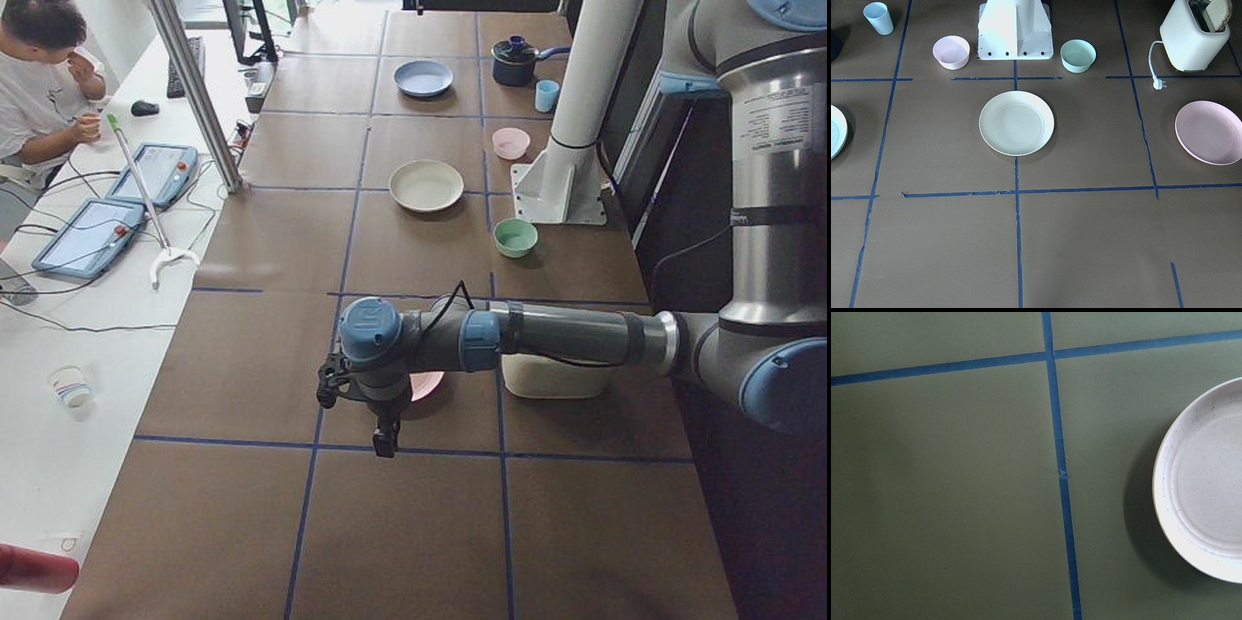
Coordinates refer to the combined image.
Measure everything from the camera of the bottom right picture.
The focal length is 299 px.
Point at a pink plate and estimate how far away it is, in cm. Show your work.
Position in the image: (1209, 497)
Endpoints: (1196, 399), (1196, 569)
Apparent size = 569 − 399 = 170 px
Real size ≈ 18.7 cm
Distance from the camera = focal length × real size ÷ apparent size = 299 × 18.7 ÷ 170 = 32.9 cm
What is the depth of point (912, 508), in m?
0.355
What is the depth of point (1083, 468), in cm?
35.1
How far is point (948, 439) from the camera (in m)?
0.348
